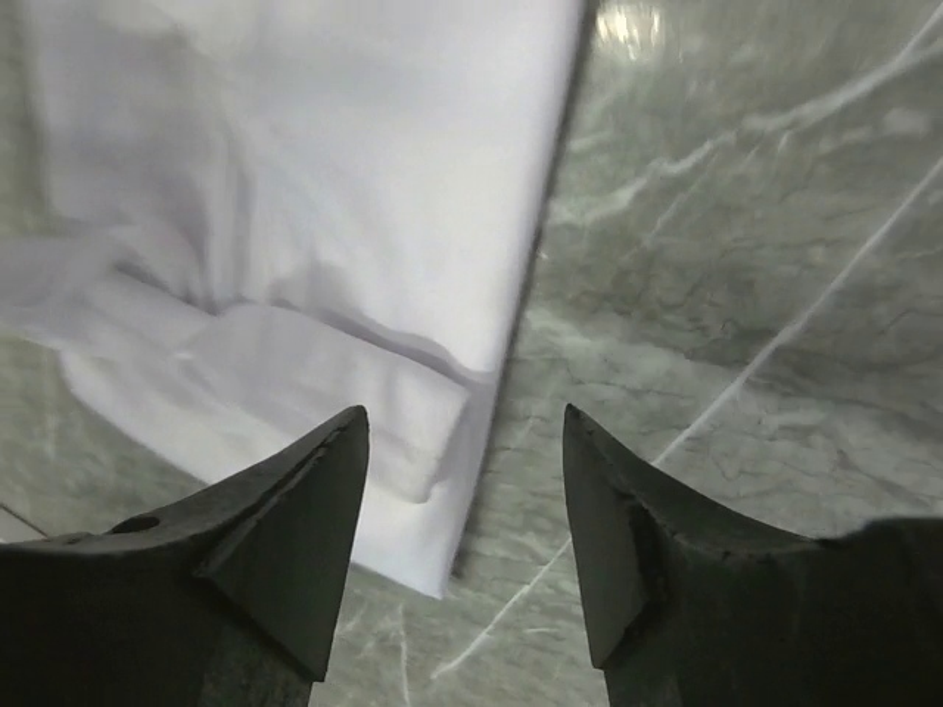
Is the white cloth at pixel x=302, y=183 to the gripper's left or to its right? left
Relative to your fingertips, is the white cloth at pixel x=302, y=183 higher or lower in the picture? higher
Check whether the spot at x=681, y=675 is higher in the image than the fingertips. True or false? false
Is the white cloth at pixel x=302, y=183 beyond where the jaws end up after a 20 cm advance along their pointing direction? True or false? false
